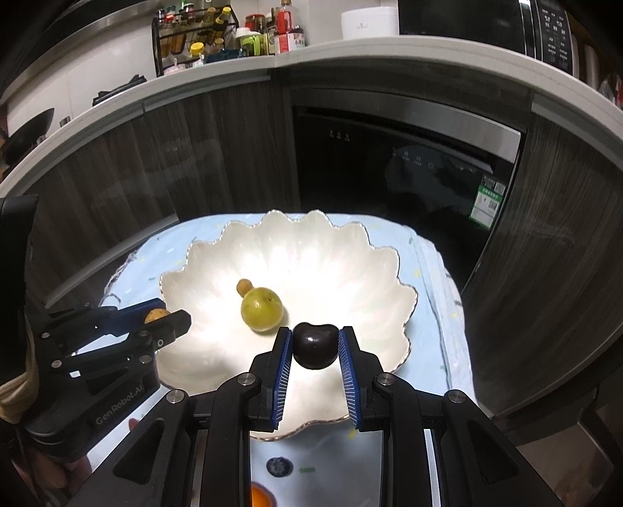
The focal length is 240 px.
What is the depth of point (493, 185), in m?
0.278
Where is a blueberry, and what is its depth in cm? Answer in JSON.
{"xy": [278, 466], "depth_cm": 15.7}
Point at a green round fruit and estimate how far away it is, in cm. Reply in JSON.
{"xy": [261, 309], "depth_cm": 24.3}
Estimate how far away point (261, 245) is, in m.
0.335
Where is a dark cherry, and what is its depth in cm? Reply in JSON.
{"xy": [314, 344], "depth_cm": 11.8}
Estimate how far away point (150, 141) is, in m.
0.432
